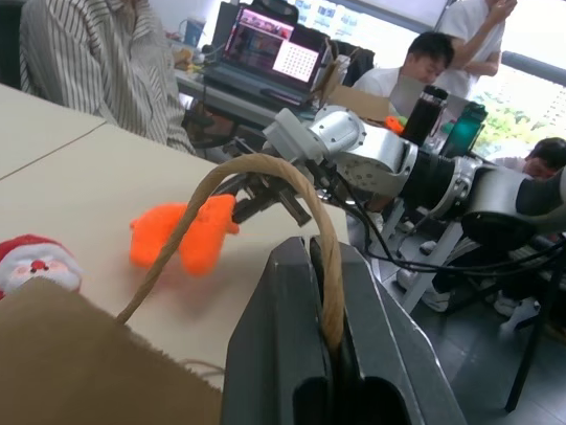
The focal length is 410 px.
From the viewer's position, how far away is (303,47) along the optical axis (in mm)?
1352

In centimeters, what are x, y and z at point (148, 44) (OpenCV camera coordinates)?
(-34.5, -42.8, 103.5)

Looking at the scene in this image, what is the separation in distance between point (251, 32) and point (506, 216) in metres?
1.144

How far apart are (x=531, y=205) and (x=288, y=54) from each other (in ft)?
3.628

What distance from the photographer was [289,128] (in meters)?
0.381

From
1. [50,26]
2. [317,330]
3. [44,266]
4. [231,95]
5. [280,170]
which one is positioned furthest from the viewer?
[231,95]

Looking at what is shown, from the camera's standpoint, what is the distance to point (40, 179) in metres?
0.450

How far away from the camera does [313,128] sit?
0.394 m

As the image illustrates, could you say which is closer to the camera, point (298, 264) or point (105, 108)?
point (298, 264)

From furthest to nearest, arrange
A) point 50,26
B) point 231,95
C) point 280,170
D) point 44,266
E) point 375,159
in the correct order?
point 231,95
point 50,26
point 375,159
point 44,266
point 280,170

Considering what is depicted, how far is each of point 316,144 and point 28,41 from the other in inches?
33.12

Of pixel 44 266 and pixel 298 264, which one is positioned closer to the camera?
pixel 298 264

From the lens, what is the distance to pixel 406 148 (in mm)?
442

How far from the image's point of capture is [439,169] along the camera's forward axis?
43.8 centimetres

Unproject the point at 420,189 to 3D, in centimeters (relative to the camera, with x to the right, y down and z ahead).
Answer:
(14.0, -2.3, 43.7)

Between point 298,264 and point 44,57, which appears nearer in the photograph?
point 298,264

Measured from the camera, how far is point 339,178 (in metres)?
0.428

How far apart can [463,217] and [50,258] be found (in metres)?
0.385

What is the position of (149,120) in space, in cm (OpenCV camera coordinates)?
(-34.0, -23.1, 102.7)

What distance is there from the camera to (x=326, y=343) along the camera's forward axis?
0.201 ft

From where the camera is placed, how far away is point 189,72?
49.02 inches

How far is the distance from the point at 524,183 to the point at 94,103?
2.710ft
